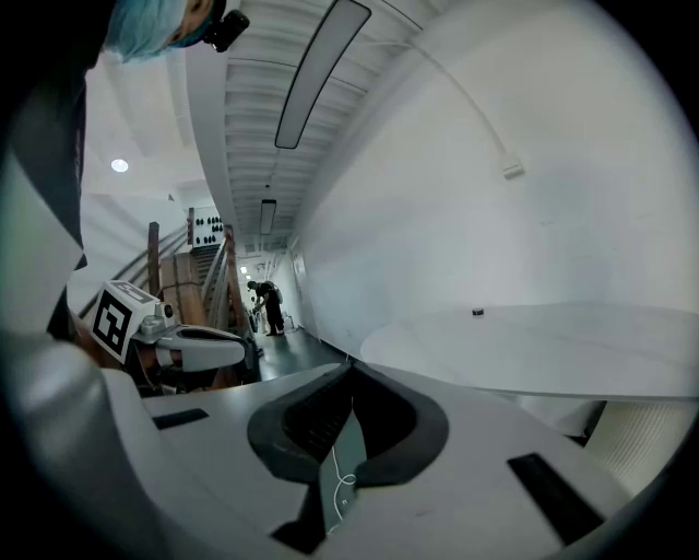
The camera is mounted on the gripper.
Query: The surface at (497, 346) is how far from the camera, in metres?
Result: 0.347 metres
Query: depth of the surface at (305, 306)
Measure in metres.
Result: 3.409 metres
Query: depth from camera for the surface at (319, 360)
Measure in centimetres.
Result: 218.5 centimetres
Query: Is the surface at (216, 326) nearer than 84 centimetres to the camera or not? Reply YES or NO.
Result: NO
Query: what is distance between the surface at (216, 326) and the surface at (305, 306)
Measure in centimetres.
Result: 228.2 centimetres
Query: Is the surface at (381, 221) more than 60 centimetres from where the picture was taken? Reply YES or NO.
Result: YES
